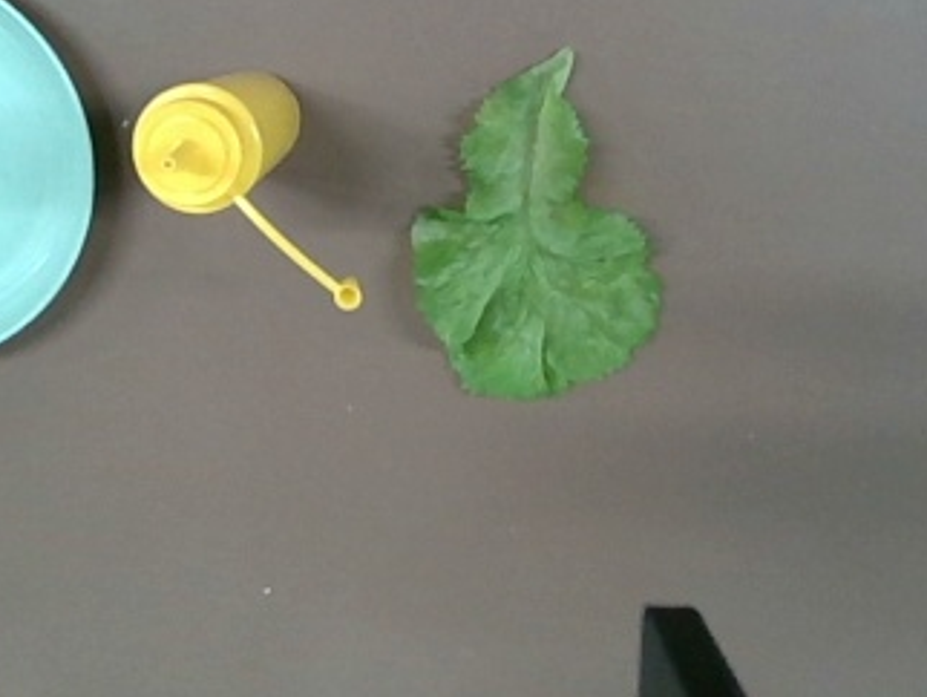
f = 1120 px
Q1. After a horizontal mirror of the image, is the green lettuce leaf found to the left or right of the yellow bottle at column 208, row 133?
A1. left

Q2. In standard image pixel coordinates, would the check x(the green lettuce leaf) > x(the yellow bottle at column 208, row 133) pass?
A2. yes

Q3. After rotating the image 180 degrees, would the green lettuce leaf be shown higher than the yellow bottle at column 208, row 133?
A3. yes

